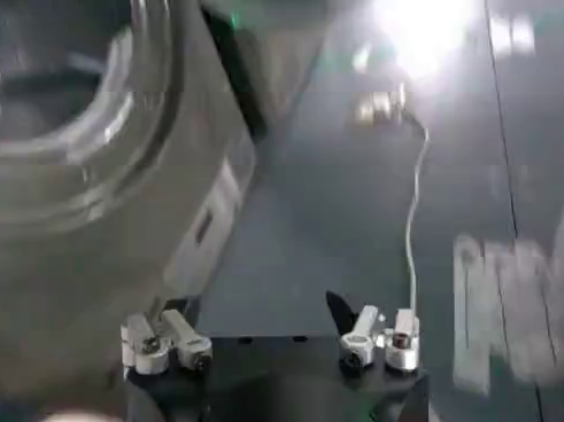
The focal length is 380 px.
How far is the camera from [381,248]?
20.49 inches

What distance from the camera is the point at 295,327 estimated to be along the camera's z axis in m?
0.46

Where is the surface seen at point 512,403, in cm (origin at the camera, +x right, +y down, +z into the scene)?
(20.5, 17.2, 35.7)

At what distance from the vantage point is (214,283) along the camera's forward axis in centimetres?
55.1

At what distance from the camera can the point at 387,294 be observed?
46.6 centimetres

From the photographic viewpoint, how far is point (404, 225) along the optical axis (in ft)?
1.77

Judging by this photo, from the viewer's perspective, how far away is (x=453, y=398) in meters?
0.37

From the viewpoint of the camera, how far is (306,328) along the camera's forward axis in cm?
46.0

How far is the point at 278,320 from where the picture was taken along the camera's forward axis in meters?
0.48

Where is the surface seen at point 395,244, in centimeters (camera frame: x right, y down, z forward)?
(14.9, 4.5, 51.8)

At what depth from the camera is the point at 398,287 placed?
1.539 feet
